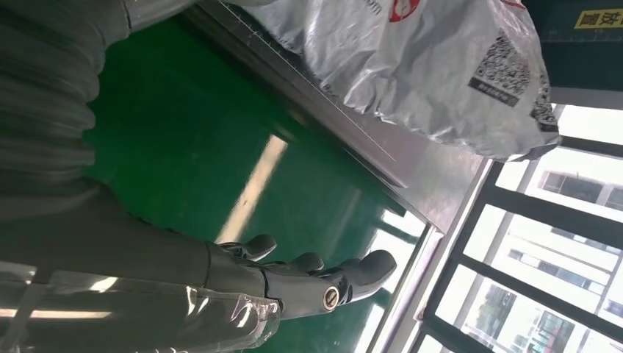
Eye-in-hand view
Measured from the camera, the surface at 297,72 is 20.4 cm away.
